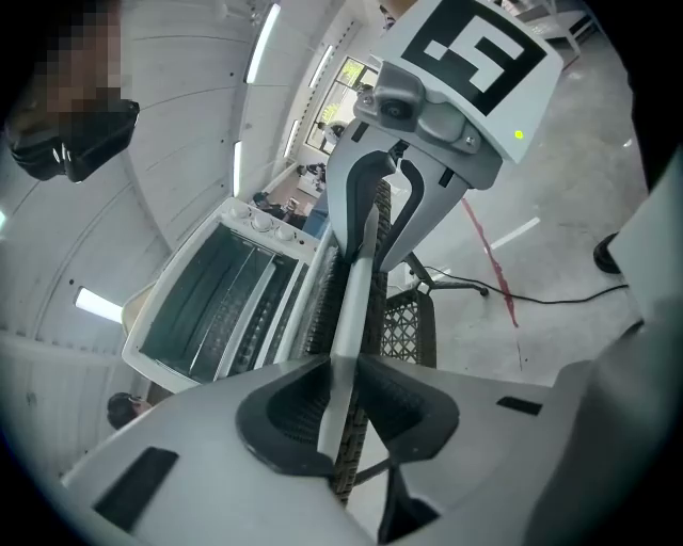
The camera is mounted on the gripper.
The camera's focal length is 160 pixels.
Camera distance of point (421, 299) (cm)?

It's 44.9 cm away.

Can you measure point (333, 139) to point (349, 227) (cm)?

Straight line: 382.3 cm.

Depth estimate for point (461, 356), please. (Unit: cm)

53.5 cm or so.

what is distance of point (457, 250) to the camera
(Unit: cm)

Maybe 79.0 cm.

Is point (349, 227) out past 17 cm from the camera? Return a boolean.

false

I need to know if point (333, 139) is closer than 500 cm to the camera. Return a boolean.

true

